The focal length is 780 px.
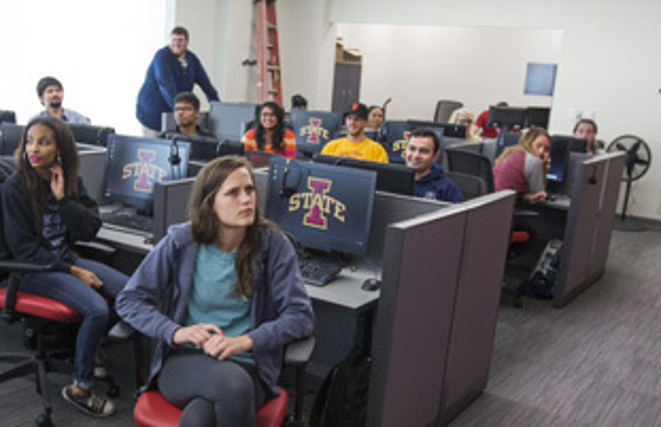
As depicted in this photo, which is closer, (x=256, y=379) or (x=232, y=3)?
(x=256, y=379)

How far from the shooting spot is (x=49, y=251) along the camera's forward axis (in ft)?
10.5

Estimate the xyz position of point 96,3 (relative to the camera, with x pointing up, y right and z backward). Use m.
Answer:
(2.30, -2.60, -8.74)

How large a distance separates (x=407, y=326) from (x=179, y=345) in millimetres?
845

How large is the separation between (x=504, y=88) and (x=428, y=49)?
4.62 ft

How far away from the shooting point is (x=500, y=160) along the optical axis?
544cm

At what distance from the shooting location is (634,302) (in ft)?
18.9

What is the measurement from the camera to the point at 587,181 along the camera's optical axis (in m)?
5.45

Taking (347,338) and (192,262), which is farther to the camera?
(347,338)

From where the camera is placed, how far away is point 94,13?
8721 mm

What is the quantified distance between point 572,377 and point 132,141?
8.52 feet

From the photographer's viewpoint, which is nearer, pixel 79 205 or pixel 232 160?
pixel 232 160

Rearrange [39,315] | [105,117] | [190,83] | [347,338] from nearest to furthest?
1. [39,315]
2. [347,338]
3. [190,83]
4. [105,117]

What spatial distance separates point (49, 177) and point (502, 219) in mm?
1913

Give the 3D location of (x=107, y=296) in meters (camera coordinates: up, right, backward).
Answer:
(-0.36, -0.98, -3.32)

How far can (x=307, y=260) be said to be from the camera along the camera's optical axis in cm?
318

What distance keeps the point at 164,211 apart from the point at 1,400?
1094 millimetres

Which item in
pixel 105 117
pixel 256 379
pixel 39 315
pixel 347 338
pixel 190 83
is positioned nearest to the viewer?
pixel 256 379

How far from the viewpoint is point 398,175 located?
10.9 ft

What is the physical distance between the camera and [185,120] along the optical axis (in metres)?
5.59

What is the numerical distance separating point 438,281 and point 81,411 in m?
1.58

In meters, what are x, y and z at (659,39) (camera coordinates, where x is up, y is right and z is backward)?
(1.84, 3.53, -9.26)

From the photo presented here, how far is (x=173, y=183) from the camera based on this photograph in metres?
3.27
